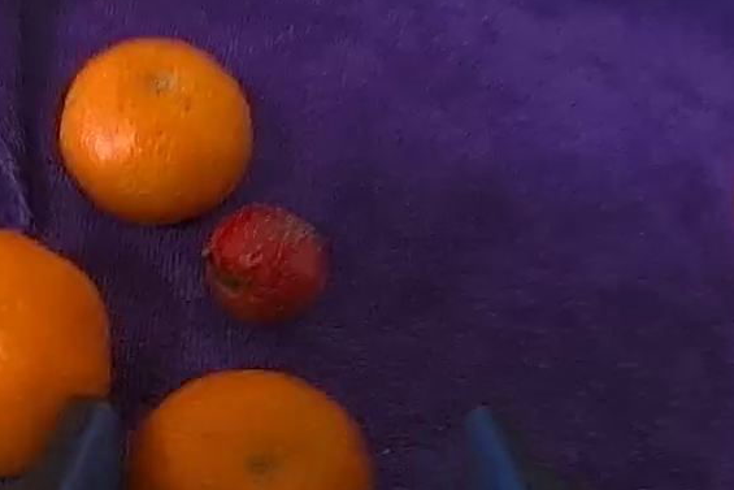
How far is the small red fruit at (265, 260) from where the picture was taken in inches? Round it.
6 inches.
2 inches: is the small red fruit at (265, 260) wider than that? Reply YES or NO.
NO.
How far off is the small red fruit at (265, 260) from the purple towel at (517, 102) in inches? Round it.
4 inches.
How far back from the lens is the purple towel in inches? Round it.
9 inches.
